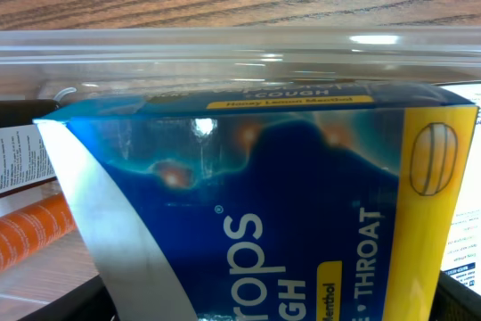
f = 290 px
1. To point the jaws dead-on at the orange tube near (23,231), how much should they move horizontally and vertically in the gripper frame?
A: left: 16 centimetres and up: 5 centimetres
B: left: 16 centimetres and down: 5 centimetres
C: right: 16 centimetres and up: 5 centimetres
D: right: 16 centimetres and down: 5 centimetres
B
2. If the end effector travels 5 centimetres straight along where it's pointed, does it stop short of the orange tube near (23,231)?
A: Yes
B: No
A
